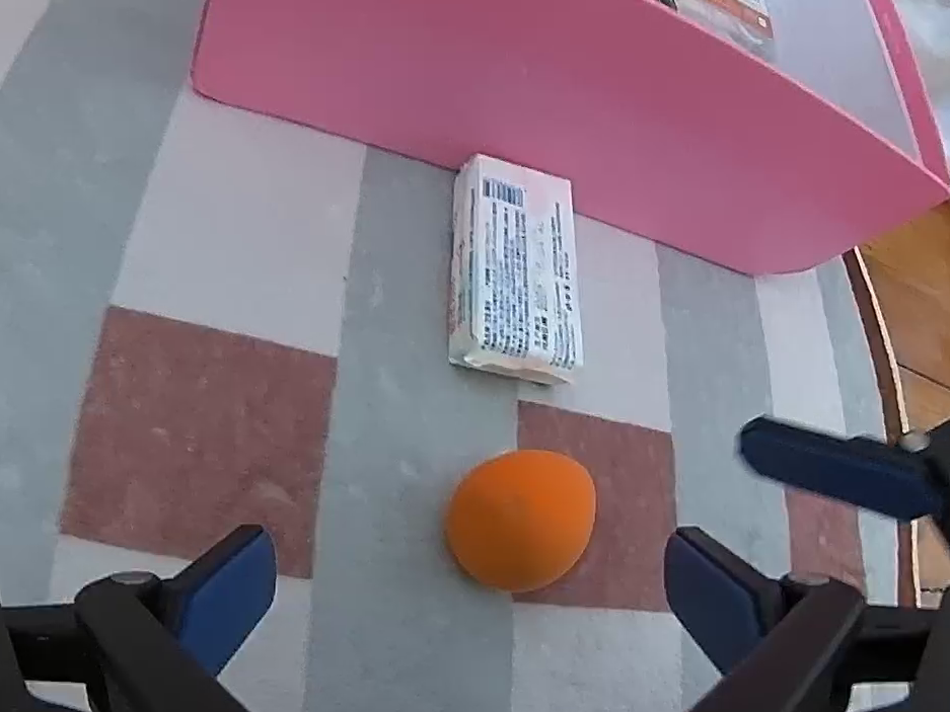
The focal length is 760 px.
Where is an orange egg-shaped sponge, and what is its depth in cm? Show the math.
Pixel: (520, 516)
Edges: (450, 501), (589, 536)
Apparent size = √((589 - 450)² + (536 - 501)²) = 143 px
Real size ≈ 4.2 cm
Distance from the camera = focal length · real size / apparent size = 760 · 4.2 / 143 = 22.3 cm
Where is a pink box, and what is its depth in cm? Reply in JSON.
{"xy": [368, 13], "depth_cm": 20.6}
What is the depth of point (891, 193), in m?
0.263
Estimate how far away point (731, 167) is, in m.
0.263
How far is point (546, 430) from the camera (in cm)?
25.7
